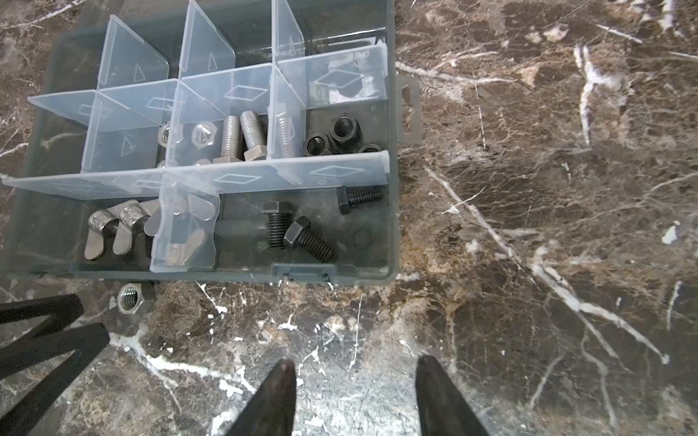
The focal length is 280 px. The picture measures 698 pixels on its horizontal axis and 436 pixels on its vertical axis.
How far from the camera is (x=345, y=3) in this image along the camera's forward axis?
202mm

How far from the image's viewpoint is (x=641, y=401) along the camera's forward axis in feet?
0.51

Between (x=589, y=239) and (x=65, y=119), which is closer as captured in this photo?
(x=589, y=239)

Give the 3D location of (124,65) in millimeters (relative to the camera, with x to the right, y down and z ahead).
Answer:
(-183, -117, 233)

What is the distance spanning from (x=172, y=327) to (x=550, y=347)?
0.27 meters

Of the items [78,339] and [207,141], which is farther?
[207,141]

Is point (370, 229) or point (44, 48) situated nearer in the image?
point (370, 229)

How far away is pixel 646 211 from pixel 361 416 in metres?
0.22

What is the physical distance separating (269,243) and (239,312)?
0.179 feet

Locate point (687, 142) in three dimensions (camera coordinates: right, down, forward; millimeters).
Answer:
(213, -45, 169)

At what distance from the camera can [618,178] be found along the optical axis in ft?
0.57

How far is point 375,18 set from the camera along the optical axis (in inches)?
8.35

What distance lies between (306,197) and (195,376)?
15.3 centimetres

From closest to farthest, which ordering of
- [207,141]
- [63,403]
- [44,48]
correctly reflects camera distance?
[207,141] → [63,403] → [44,48]

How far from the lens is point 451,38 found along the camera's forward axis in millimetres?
218

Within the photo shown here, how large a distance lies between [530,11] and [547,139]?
0.320 ft

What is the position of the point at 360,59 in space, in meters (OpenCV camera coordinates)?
(0.008, -0.094, 0.176)

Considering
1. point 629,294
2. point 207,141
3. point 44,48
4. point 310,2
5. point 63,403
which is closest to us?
point 629,294

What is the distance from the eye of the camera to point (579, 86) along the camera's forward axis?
7.46 inches

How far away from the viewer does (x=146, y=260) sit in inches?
9.48

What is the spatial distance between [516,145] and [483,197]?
1.65 inches

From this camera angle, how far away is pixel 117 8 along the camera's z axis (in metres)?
0.32

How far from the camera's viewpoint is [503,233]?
7.32 inches
